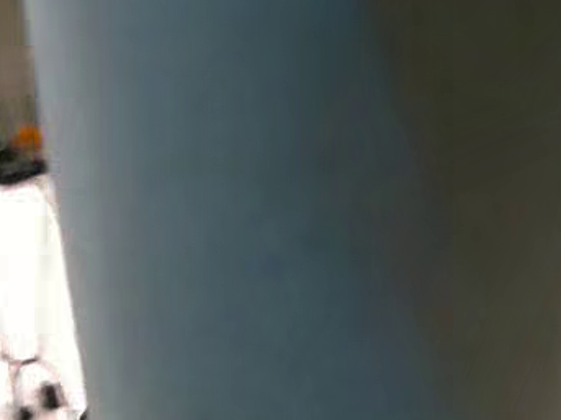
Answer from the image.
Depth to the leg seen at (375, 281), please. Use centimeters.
4.9 cm.
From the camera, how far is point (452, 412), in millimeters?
50 mm.
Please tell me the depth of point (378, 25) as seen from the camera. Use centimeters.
4.8 cm.
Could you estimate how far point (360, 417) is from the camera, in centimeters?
5.0 cm.
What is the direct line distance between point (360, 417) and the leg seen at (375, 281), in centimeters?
1.1 cm.
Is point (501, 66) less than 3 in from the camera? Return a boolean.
True
